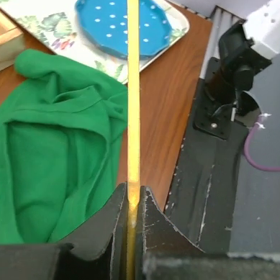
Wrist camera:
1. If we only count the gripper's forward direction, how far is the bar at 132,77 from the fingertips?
Approx. 2.3cm
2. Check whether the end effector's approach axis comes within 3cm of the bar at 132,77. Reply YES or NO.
NO
